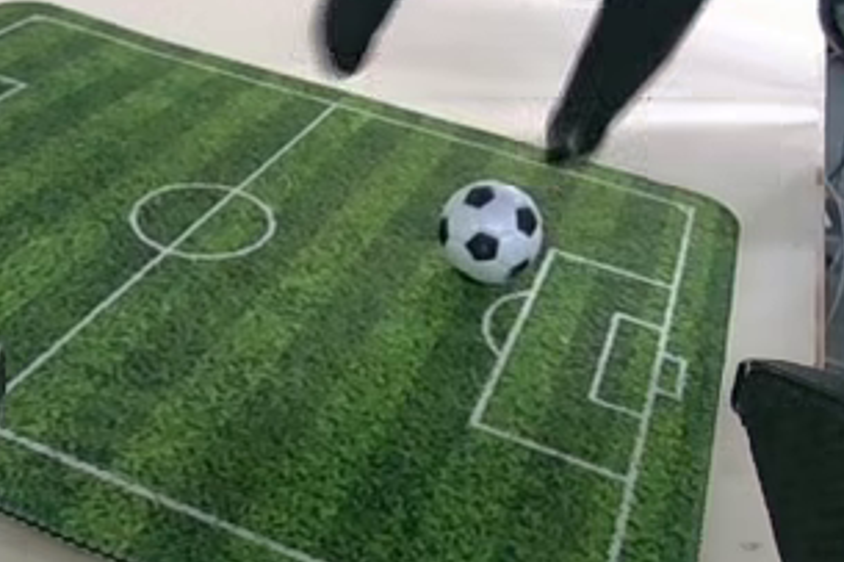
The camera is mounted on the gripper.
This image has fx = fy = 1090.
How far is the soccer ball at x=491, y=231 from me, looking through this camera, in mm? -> 251 mm
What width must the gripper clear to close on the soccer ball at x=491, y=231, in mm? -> 25 mm
